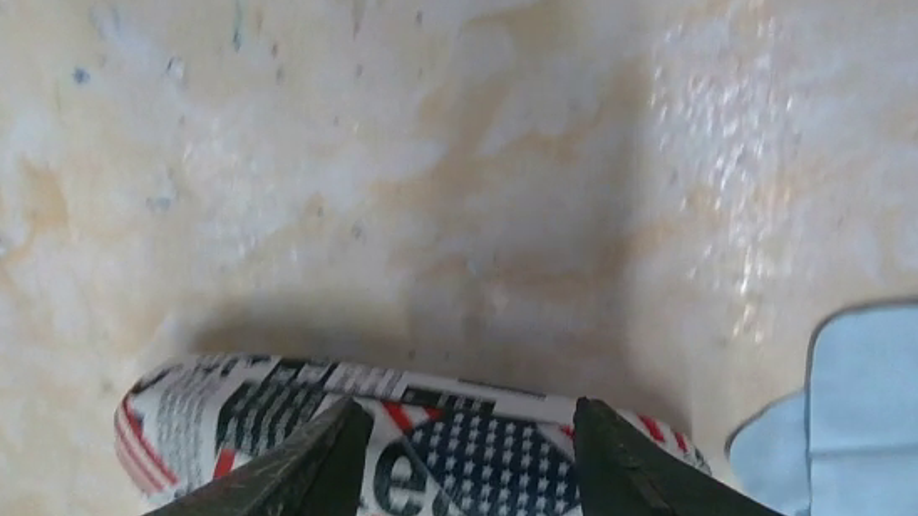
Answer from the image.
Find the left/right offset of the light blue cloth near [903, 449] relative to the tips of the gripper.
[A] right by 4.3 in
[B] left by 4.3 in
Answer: [A] right by 4.3 in
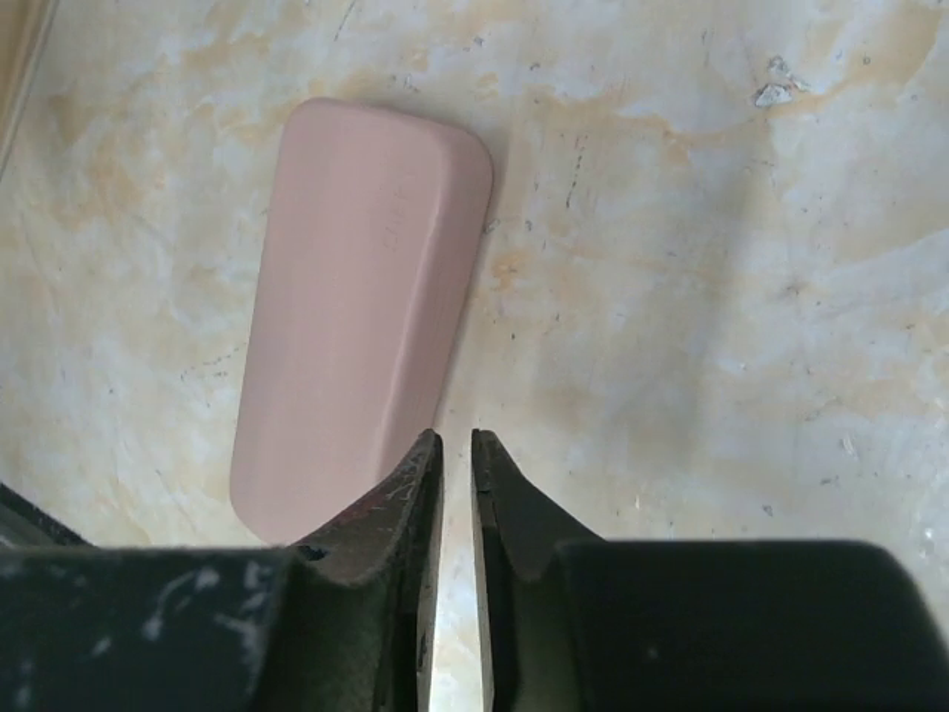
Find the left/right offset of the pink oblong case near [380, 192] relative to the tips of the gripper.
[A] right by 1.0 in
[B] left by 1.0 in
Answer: [B] left by 1.0 in
